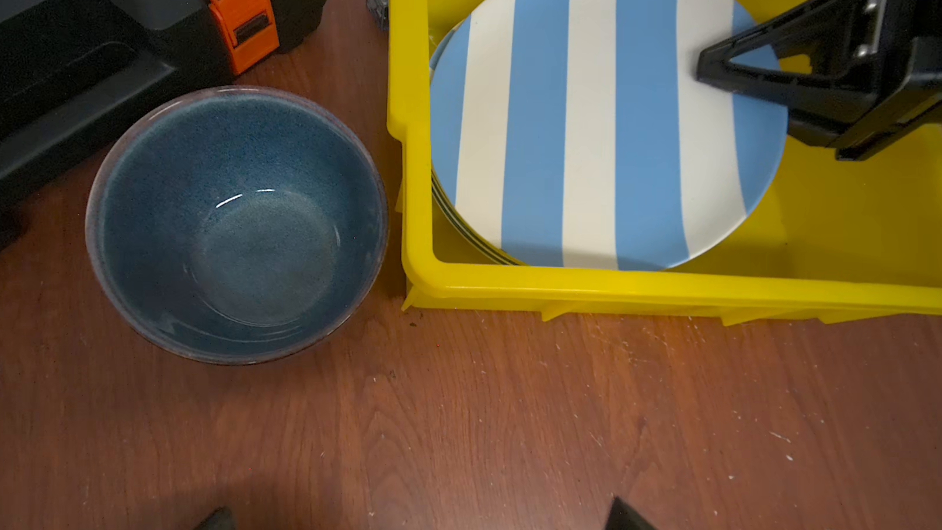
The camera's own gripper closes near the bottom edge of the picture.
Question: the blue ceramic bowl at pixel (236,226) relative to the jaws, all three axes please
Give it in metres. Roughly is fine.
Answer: Left 0.12 m; up 0.01 m; forward 0.19 m.

